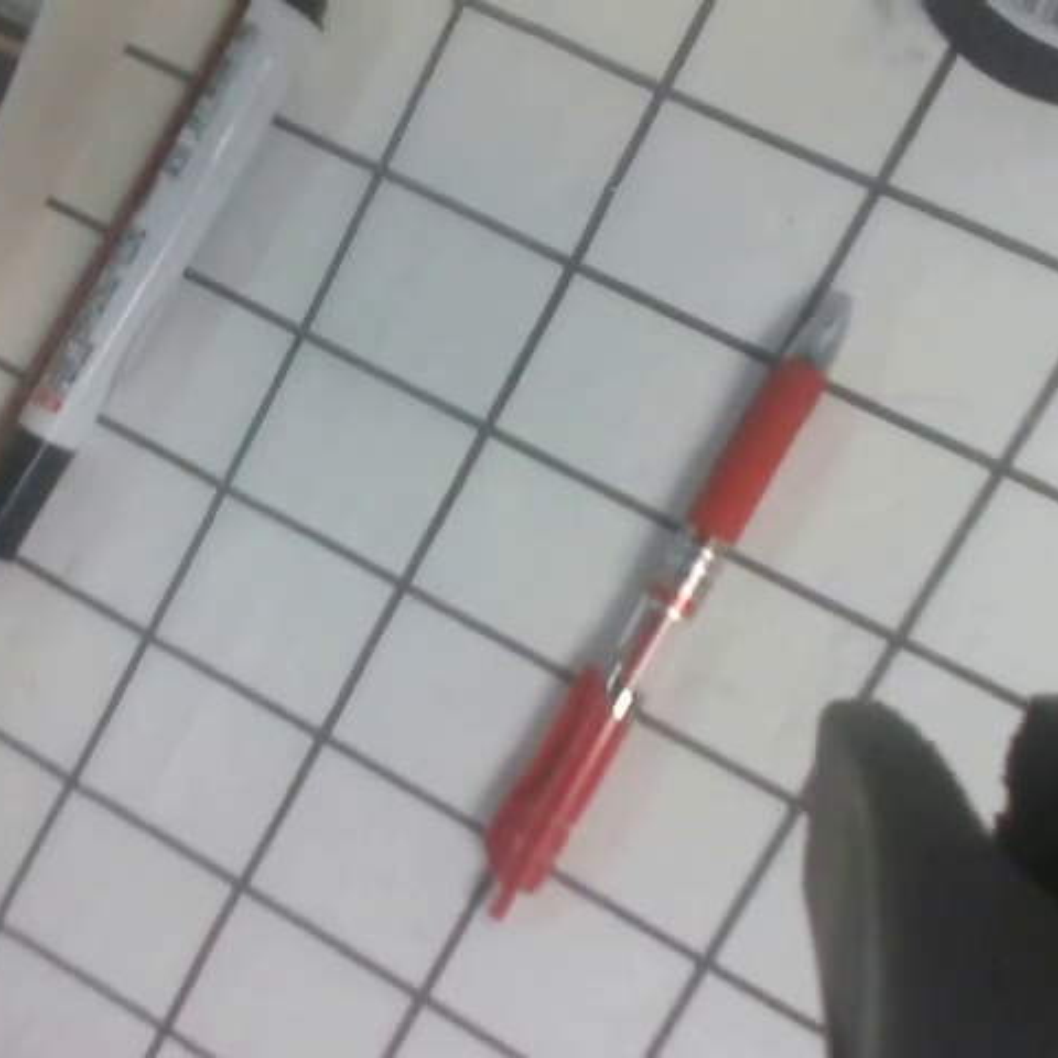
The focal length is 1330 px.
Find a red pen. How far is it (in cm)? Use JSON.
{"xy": [662, 596], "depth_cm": 28.1}
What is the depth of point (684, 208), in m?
0.284
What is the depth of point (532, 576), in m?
0.293
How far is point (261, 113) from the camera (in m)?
0.304
